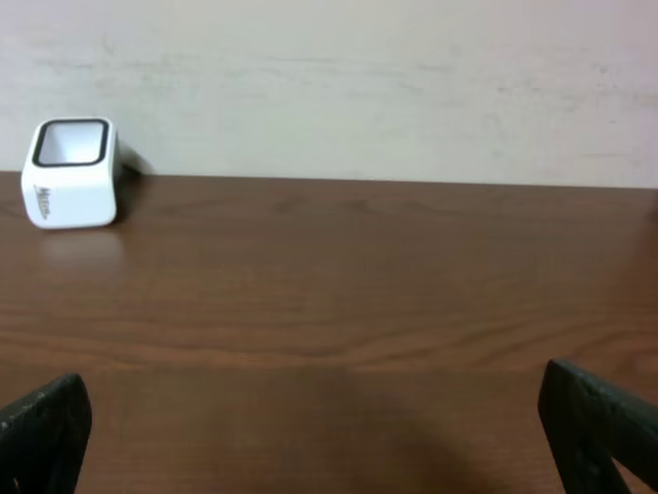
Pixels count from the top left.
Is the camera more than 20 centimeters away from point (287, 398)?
yes
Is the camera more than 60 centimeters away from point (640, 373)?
no
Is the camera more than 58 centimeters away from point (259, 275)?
no
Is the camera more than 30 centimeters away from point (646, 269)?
yes
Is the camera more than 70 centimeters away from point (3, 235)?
no
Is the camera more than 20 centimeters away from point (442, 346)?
yes
